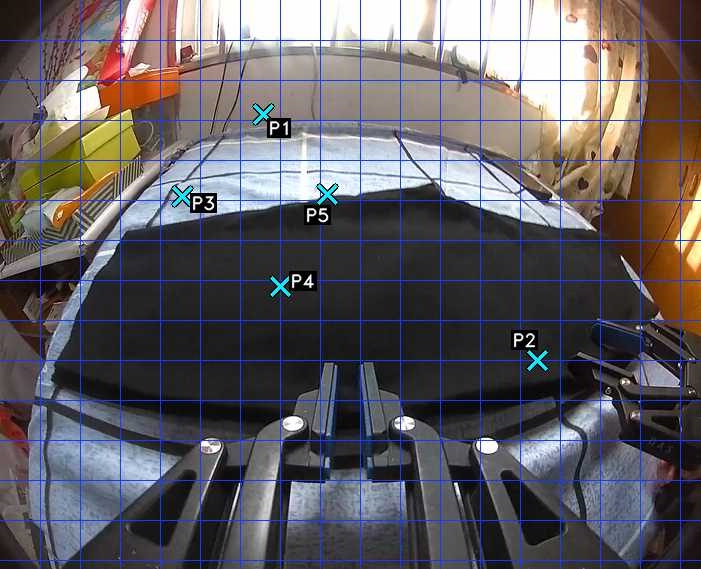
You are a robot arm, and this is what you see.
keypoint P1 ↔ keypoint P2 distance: 731 mm
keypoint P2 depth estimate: 138 mm
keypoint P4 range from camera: 165 mm
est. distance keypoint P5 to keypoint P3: 165 mm
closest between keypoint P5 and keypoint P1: keypoint P5
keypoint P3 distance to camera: 246 mm
